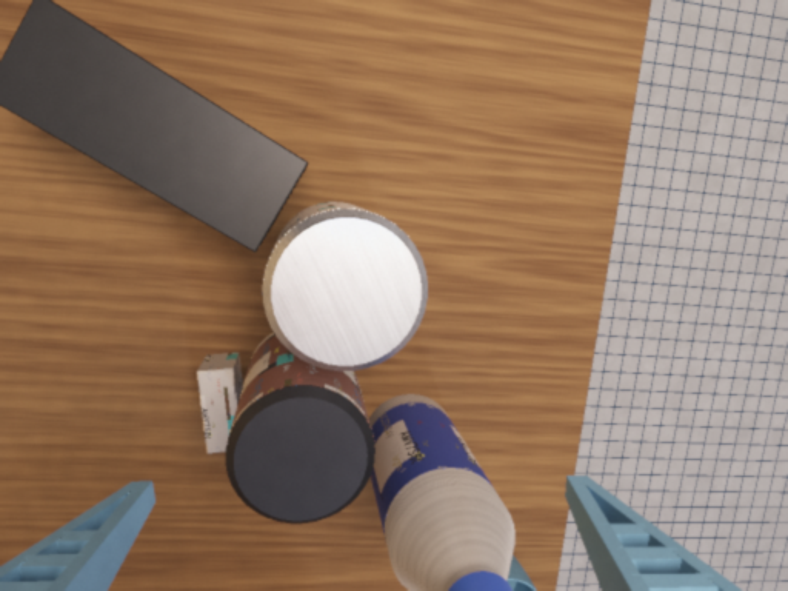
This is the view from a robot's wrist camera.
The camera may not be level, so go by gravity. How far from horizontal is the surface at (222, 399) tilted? 0 degrees
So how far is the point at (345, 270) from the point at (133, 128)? 11.7 cm
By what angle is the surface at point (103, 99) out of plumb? 90 degrees
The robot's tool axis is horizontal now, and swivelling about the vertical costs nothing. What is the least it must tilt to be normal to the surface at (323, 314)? 90 degrees
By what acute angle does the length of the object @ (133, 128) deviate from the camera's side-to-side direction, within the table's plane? 32 degrees
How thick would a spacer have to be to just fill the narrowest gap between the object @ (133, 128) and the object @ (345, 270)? 0.6 cm
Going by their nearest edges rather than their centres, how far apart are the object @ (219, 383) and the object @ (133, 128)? 7.3 cm
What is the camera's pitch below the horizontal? 76 degrees
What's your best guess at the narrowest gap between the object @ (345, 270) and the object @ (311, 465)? 0.5 cm
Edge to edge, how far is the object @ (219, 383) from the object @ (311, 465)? 0.4 cm
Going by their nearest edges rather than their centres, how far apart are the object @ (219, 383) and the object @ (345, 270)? 4.5 cm
